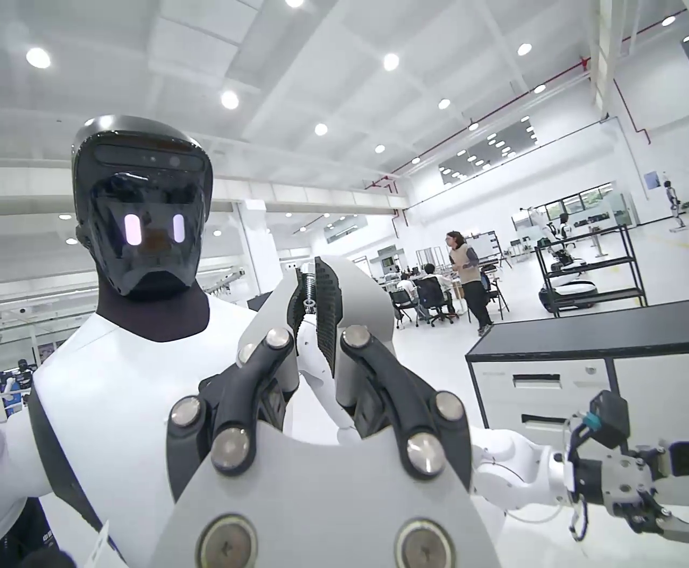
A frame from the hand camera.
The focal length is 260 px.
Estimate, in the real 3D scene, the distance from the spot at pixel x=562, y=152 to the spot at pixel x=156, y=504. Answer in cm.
745 centimeters
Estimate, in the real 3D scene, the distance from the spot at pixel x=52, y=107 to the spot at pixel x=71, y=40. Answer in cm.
99 centimeters
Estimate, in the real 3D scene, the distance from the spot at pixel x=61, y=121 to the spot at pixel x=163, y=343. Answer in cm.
478 centimeters
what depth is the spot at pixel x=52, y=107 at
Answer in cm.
292 centimeters
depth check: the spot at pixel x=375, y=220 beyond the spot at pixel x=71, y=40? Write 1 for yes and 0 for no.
1
